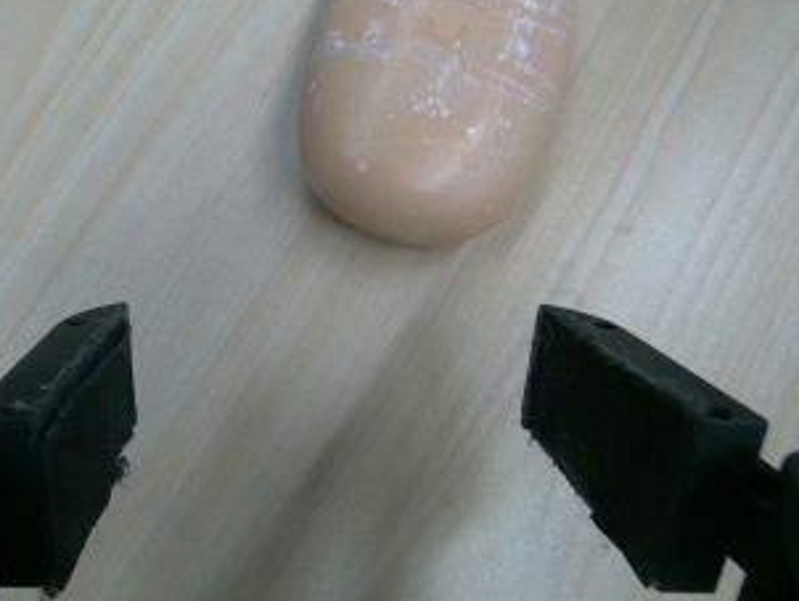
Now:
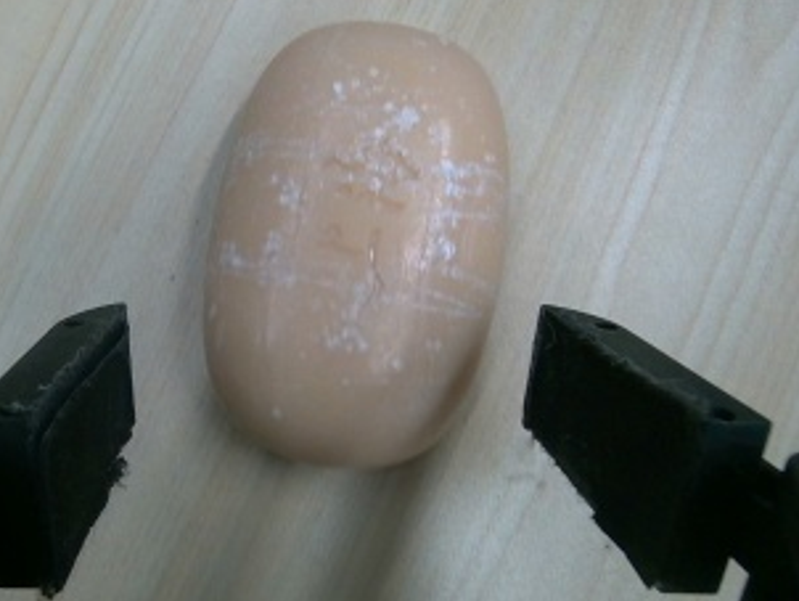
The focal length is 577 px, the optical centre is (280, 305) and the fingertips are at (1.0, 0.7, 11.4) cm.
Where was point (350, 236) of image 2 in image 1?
[440, 28]
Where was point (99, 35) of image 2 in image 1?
out of view
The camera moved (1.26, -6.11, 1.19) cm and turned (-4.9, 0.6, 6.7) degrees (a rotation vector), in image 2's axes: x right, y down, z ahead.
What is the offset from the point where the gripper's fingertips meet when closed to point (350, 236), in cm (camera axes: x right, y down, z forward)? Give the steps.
Match in image 1: (440, 28)
Lens distortion: small
Without the rotation = (440, 28) rotated by (4.9, -0.6, -6.7) degrees = (403, -52)
Parallax in y = -52 - 236 = -288 px
Pixels from centre = -52 - 305 = -357 px
Depth = (focal length * move down - pixels from centre * move ahead) / parallax = (577 * (-6.11) - (-357) * 1.19) / (-288) = (-3525.47 - (-424.83)) / (-288) = -3100.64 / (-288) = 10.8 cm
Right of the camera = (x - centre x) * depth / focal length = (350 - 280) * 10.8 / 577 = 1.3 cm
Down from the camera = (y - centre y) * depth / focal length = (236 - 305) * 10.8 / 577 = -1.3 cm
From the fingertips = (right, down, depth) - fingertips = (1.3, -1.3, 10.8) - (1.0, 0.7, 11.4) = (0.3, -2.0, -0.6) cm
Between the fingers? no
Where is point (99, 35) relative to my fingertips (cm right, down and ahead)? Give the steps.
Match in image 1: out of view, so can't triangulate
Estimated depth ~ 14.3 cm
Right of the camera = (x - centre x) * depth / focal length = (99 - 280) * 14.3 / 577 = -4.5 cm
Down from the camera = (y - centre y) * depth / focal length = (35 - 305) * 14.3 / 577 = -6.7 cm
From the fingertips = (right, down, depth) - fingertips = (-4.5, -6.7, 14.3) - (1.0, 0.7, 11.4) = (-5.5, -7.4, 2.9) cm
Between the fingers? no
